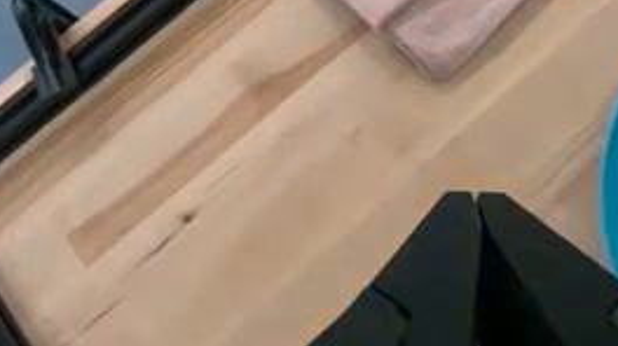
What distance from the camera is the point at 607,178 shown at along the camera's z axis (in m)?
0.392

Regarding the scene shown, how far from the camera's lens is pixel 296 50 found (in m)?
0.483

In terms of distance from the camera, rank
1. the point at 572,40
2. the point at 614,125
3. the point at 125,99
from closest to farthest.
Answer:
the point at 614,125 < the point at 572,40 < the point at 125,99

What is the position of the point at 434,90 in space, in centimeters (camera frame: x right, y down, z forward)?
(7.7, -5.1, 45.5)

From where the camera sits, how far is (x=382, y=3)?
452 millimetres

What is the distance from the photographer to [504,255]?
83mm

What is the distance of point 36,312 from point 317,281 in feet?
0.570

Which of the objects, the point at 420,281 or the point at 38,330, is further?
the point at 38,330

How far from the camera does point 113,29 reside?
1.661ft

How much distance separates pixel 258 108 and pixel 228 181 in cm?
4.8

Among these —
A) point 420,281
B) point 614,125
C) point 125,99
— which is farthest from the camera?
point 125,99

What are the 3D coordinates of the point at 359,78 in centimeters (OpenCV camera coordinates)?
(3.2, -5.9, 46.9)

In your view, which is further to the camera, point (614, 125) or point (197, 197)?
point (197, 197)

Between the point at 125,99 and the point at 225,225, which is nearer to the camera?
the point at 225,225

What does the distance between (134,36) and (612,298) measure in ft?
1.545

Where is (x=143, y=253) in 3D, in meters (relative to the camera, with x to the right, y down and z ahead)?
(-0.097, 0.047, 0.482)

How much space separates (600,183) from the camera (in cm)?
39.2

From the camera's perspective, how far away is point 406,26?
1.486 ft

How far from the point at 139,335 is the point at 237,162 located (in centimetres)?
11.5

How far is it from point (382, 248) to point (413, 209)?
0.095 ft

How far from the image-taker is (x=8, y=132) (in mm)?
507

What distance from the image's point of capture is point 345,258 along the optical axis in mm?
449

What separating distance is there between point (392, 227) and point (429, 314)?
1.242 ft
